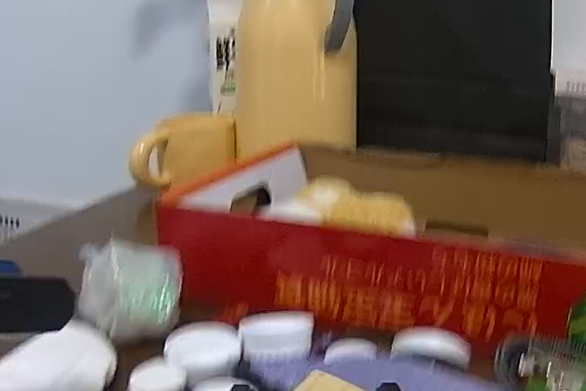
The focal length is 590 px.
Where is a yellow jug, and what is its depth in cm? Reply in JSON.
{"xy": [295, 46], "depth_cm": 58.8}
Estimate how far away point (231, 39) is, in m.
0.701
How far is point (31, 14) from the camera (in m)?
1.040
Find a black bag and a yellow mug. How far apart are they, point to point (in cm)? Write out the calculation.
Black bag: pixel (454, 39), depth ≈ 65.8 cm
Yellow mug: pixel (179, 147), depth ≈ 64.4 cm
Difference in the image plane ≈ 35.0 cm
Depth difference = 65.8 − 64.4 = 1.4 cm
Total distance = √(difference in the image plane² + depth difference²) = √(35.0² + 1.4²) = 35.0 cm
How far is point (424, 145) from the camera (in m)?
0.711
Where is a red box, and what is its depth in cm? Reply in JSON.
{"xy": [431, 290], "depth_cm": 31.4}
